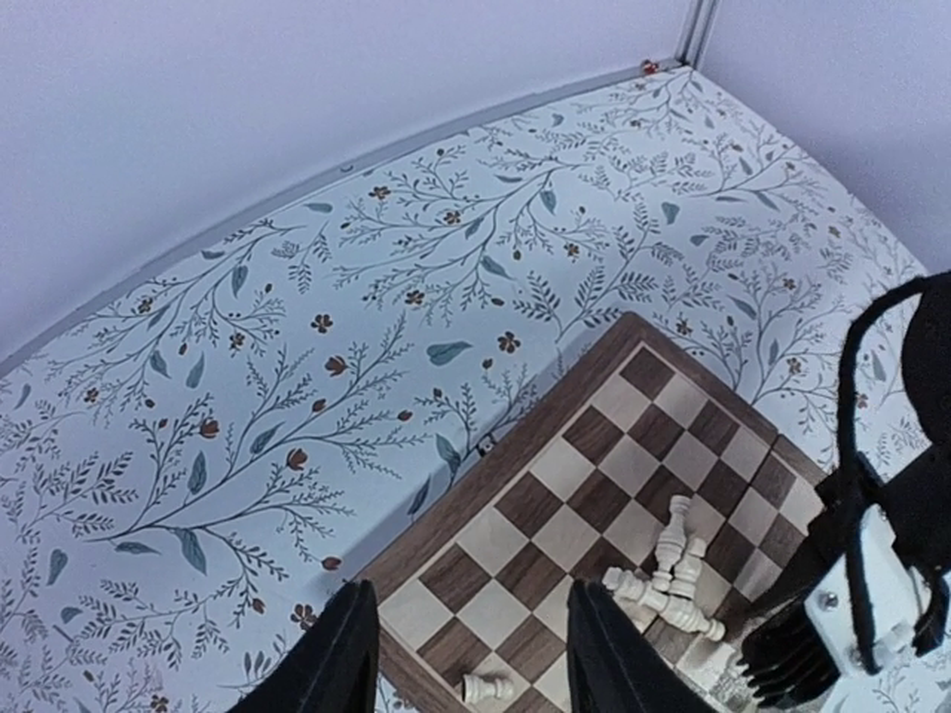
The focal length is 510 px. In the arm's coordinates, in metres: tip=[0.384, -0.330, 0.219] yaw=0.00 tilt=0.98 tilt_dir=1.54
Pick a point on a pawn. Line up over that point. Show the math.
Pawn: at (477, 689)
Going straight down, the gripper lands at: (460, 614)
Error right in the picture ~ 0.009 m
Error up in the picture ~ -0.042 m
Picture right, in the arm's axes = (cos(yaw), sin(yaw)) = (cos(0.00), sin(0.00)) = (1.000, 0.000)
Picture up, in the arm's axes = (-sin(yaw), cos(yaw)) = (0.000, 1.000)
Move = error right * picture right + error up * picture up = 0.009 * (1.000, 0.000) + (-0.042) * (0.000, 1.000) = (0.009, -0.042) m
New position = tip + move = (0.384, -0.330) + (0.009, -0.042) = (0.393, -0.372) m
Length of the move = sqrt(0.009**2 + (-0.042)**2) = 0.043 m
Lined up before the move (within 0.02 m)? 0.043 >= 0.02, so no
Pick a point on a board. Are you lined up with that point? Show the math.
Board: at (639, 427)
Going straight down, the gripper lands at: (460, 614)
Error right in the picture ~ 0.114 m
Error up in the picture ~ 0.112 m
Picture right, in the arm's axes = (cos(yaw), sin(yaw)) = (cos(0.00), sin(0.00)) = (1.000, 0.000)
Picture up, in the arm's axes = (-sin(yaw), cos(yaw)) = (0.000, 1.000)
Move = error right * picture right + error up * picture up = 0.114 * (1.000, 0.000) + 0.112 * (0.000, 1.000) = (0.114, 0.112) m
New position = tip + move = (0.384, -0.330) + (0.114, 0.112) = (0.498, -0.218) m
Length of the move = sqrt(0.114**2 + 0.112**2) = 0.160 m
Lined up (within 0.02 m)? 0.160 >= 0.02, so no
